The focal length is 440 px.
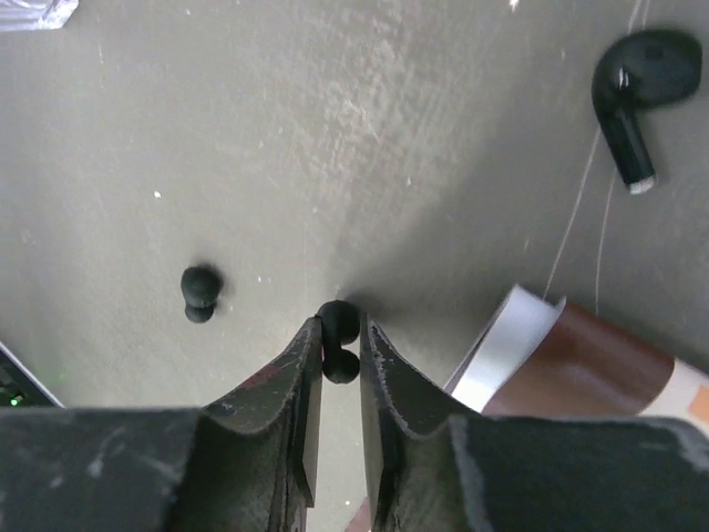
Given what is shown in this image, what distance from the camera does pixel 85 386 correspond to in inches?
13.33

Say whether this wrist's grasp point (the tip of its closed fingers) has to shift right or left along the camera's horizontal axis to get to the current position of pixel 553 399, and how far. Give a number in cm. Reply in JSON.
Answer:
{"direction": "right", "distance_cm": 5.9}

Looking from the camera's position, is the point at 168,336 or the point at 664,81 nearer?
the point at 664,81

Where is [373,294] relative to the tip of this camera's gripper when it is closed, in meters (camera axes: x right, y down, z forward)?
(0.010, -0.012, 0.001)

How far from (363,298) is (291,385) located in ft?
0.221

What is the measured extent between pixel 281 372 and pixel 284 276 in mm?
77

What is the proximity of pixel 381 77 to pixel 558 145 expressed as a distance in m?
0.050

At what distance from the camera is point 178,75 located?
0.158m

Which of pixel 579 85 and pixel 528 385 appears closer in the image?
pixel 579 85

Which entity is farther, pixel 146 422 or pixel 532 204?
pixel 532 204

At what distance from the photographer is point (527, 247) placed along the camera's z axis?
116mm

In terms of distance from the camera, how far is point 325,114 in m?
0.132

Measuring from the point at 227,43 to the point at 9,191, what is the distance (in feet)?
0.722

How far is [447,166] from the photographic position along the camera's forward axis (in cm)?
11.9

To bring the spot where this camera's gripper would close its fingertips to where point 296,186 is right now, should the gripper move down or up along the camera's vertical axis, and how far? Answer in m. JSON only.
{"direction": "up", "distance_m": 0.049}

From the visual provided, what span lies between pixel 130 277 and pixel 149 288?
16 millimetres

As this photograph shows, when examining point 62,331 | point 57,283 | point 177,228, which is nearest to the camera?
point 177,228

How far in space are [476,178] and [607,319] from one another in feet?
0.164

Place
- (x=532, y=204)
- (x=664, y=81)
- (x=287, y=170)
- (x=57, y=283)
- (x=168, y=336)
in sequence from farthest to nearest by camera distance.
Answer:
(x=57, y=283), (x=168, y=336), (x=287, y=170), (x=532, y=204), (x=664, y=81)

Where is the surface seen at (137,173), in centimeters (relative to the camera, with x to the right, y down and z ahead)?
(-9.7, -4.3, 19.3)

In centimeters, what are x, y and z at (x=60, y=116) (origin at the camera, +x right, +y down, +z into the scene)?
(-14.3, -7.4, 20.8)

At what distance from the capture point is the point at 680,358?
4.18 inches

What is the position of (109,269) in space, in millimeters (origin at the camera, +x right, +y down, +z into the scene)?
(-138, 0, 243)

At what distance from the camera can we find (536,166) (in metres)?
0.107

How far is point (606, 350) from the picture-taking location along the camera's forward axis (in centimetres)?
10.2

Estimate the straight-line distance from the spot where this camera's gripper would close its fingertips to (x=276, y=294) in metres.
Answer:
0.040

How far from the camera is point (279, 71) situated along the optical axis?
0.135m
